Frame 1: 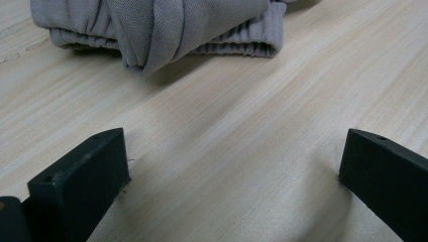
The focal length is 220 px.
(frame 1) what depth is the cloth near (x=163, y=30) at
3.1 inches.
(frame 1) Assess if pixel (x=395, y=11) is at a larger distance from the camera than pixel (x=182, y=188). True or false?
True.
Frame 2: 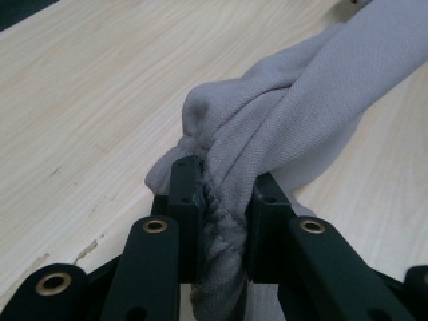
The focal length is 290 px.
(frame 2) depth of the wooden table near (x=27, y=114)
11.8 inches.
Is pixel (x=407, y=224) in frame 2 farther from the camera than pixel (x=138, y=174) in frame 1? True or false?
True.
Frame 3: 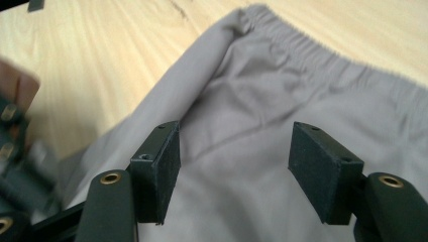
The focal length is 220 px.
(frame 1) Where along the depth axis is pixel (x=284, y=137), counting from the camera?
4.2 inches.
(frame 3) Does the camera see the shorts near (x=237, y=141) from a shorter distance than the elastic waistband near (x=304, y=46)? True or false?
True.
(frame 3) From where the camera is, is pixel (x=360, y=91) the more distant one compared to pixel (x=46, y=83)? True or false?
False.
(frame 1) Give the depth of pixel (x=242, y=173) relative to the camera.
3.9 inches.
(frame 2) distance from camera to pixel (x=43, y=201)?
9.6 inches.
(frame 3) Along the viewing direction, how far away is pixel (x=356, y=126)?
7.0 inches.
